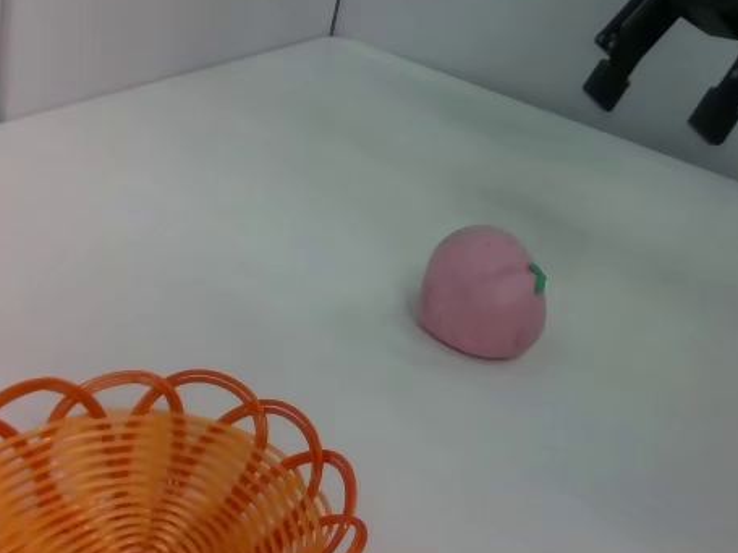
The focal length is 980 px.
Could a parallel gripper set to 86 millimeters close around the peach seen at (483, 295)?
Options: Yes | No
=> Yes
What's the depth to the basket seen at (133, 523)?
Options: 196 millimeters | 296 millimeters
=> 296 millimeters
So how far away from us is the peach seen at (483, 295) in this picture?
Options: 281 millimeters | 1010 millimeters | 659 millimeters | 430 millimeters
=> 430 millimeters
